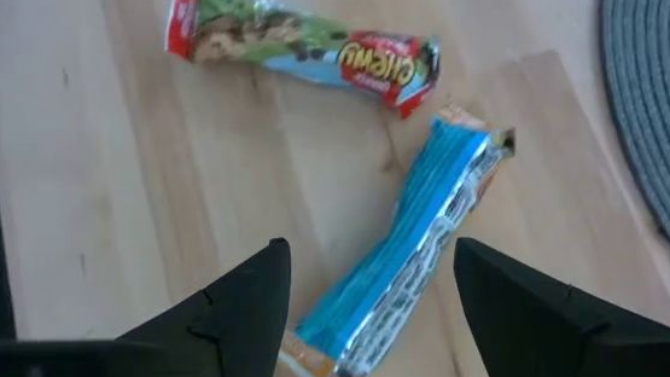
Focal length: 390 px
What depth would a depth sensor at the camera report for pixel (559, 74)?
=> 18.1 centimetres.
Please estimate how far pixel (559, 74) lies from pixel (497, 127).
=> 4.0 centimetres.
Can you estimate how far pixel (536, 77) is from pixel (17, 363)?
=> 20.2 centimetres.
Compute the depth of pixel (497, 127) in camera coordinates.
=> 17.8 centimetres.
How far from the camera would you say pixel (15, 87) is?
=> 20.0 centimetres.
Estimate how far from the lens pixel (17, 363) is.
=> 3.5 centimetres.
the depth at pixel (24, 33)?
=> 20.7 centimetres.
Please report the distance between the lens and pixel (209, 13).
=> 17.7 centimetres.
